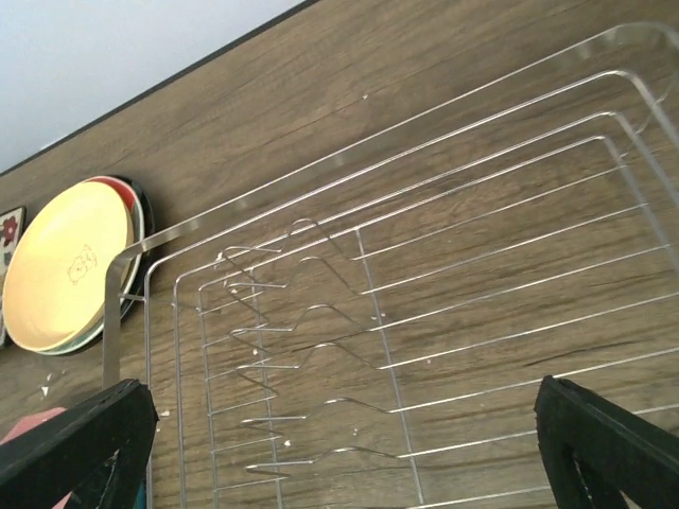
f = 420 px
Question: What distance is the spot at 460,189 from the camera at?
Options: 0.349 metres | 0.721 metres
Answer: 0.349 metres

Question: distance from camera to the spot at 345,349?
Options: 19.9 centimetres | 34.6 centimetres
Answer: 34.6 centimetres

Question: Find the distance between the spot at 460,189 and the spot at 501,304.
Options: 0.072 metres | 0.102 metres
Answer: 0.102 metres

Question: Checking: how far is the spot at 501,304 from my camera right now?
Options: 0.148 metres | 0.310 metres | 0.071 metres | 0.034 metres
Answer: 0.310 metres

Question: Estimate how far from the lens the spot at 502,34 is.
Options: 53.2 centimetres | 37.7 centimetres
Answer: 37.7 centimetres

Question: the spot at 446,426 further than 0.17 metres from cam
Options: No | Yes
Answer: Yes

